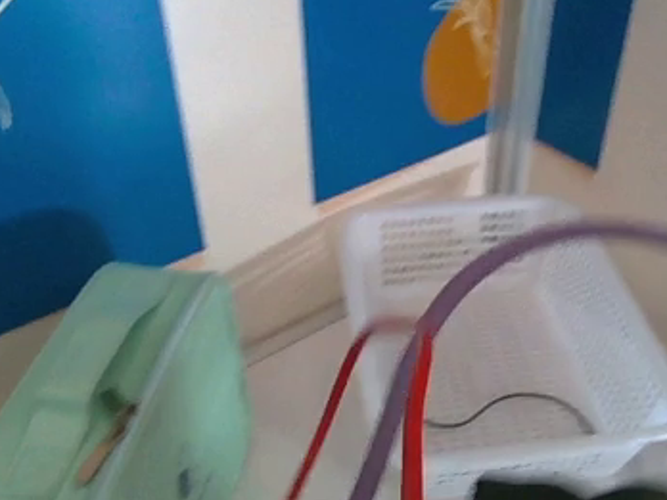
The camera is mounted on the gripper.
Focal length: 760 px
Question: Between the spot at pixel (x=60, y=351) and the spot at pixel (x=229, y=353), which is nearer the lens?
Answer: The spot at pixel (x=60, y=351)

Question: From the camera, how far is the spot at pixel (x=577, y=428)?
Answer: 0.694 metres

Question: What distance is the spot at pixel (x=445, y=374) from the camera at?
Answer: 0.758 metres

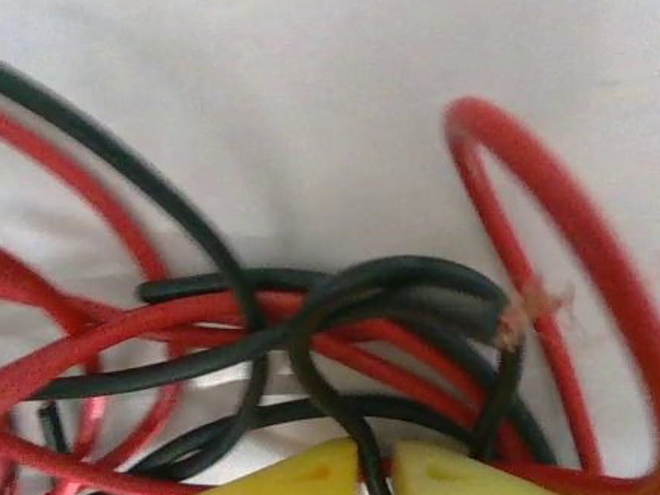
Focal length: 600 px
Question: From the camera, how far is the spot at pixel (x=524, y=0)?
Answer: 0.068 metres

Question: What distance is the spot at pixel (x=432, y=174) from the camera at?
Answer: 0.077 metres

